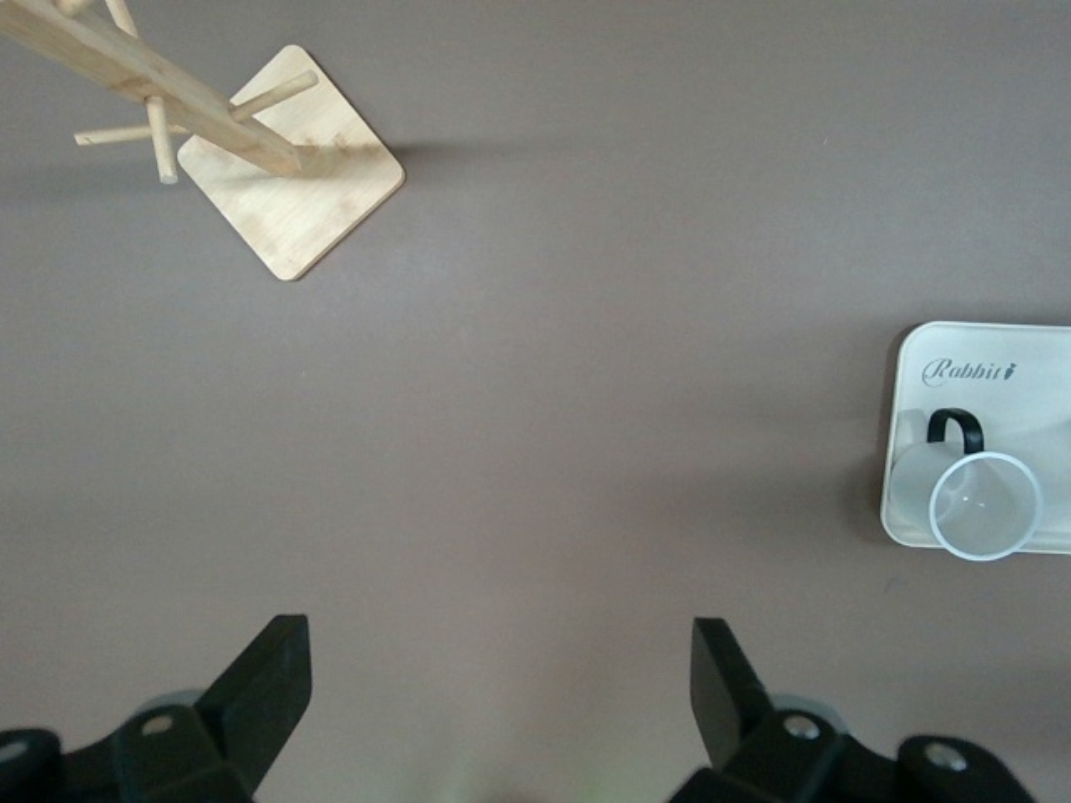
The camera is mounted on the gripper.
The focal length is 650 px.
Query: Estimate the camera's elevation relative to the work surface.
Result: The camera is at 63.2 cm.
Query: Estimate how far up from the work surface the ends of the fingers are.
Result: The tips are 47.8 cm up.
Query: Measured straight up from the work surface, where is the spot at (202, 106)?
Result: It's 18.3 cm up.
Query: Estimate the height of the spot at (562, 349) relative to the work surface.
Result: It's 0.0 cm up.
